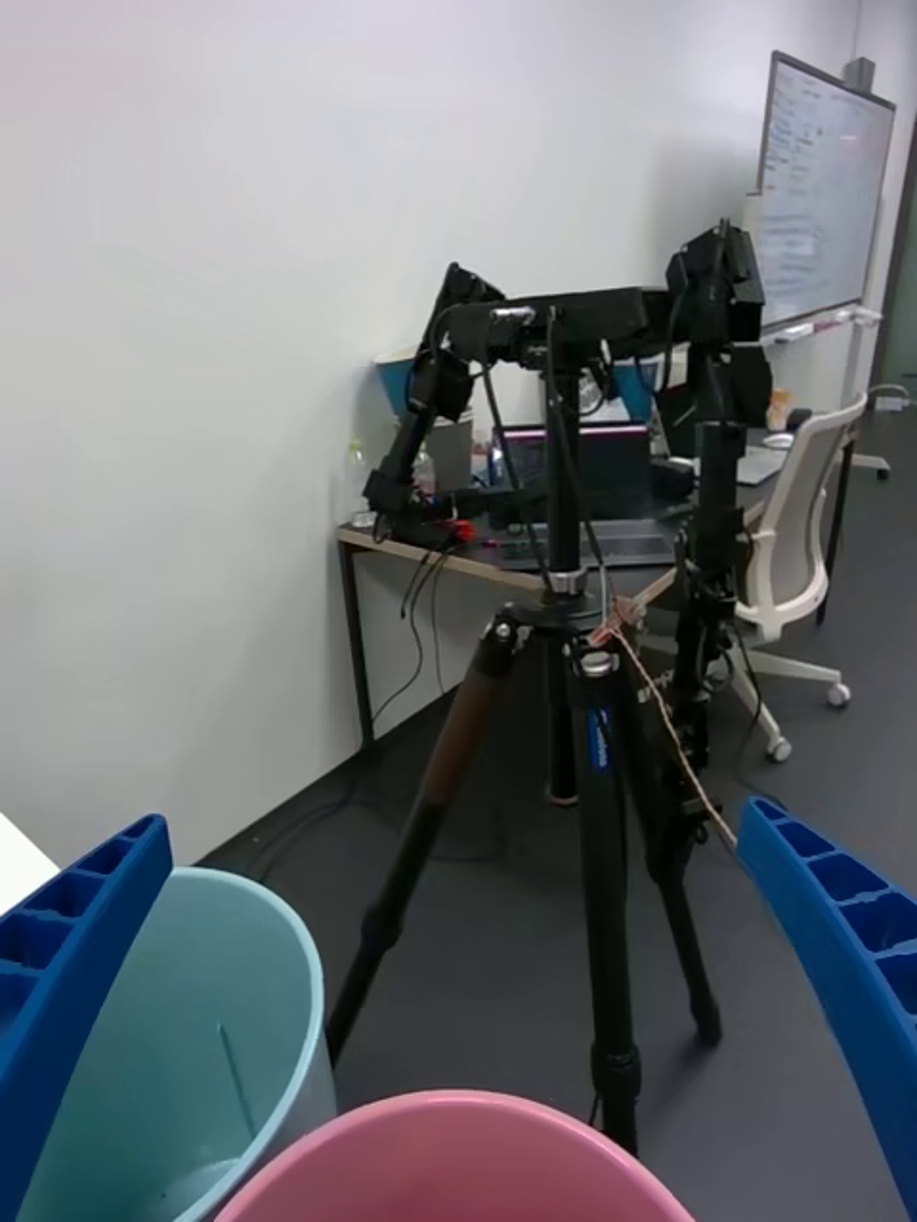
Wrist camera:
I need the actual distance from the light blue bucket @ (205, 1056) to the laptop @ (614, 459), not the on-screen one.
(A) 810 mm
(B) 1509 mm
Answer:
B
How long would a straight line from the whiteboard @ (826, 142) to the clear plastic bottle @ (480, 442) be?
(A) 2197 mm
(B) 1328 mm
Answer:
A
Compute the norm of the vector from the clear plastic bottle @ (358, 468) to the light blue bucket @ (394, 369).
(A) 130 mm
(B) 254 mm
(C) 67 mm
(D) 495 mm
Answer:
B
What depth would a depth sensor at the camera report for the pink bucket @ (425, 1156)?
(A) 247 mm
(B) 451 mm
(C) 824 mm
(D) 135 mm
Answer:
A
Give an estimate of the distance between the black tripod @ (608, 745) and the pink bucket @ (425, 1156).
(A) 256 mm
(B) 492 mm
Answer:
B
